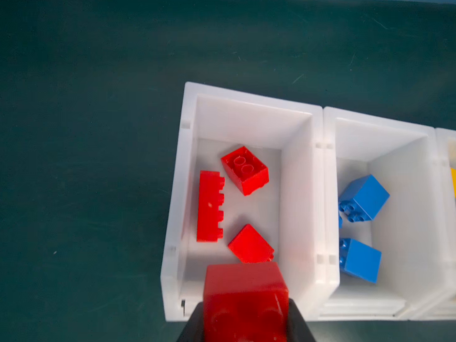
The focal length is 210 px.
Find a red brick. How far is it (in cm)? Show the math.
Position in the image: (244, 286)
Edges: (204, 309), (287, 309)
Span in the image = 287 − 204 = 83 px
Actual span ≈ 2.9 cm
Depth = focal length × actual span ÷ span in the image = 210 × 2.9 ÷ 83 = 7.3 cm
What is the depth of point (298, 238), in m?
0.191
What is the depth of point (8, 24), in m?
0.228
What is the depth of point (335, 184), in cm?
17.5
